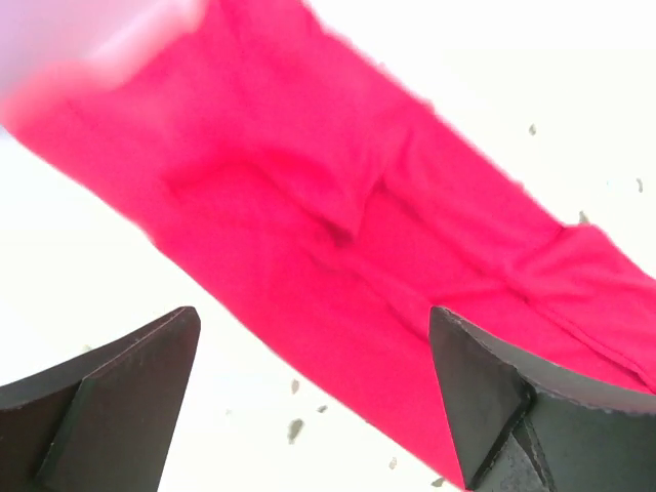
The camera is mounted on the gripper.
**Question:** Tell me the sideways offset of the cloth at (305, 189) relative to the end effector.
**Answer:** 13mm to the left.

